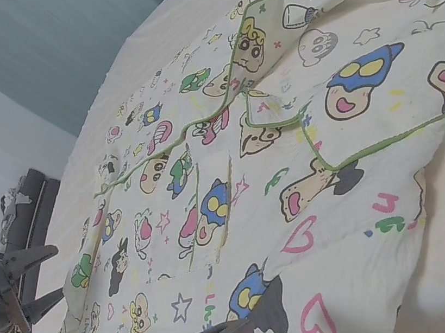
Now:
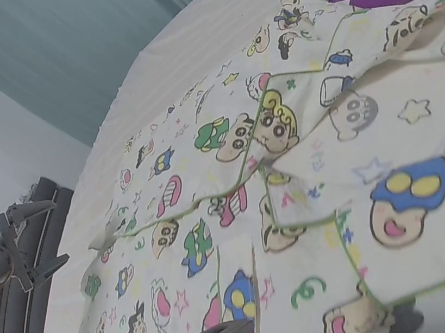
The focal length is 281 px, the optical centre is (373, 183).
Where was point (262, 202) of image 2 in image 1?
[242, 117]
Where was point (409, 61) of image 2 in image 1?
[365, 0]
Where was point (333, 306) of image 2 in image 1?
[290, 183]
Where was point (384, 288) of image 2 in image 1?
[334, 155]
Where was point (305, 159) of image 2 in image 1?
[276, 84]
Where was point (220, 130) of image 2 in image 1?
[202, 78]
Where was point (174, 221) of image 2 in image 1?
[165, 155]
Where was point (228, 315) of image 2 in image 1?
[203, 221]
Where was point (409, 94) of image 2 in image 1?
[364, 25]
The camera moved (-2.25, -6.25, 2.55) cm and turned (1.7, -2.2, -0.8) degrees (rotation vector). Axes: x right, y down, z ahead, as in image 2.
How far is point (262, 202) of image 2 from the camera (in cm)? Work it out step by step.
Match in image 1: (242, 117)
Lens distortion: too large to triangulate
Estimated depth ~ 20.2 cm
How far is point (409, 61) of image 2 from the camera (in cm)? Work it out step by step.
Match in image 1: (365, 0)
Lens distortion: too large to triangulate
Estimated depth ~ 20.6 cm
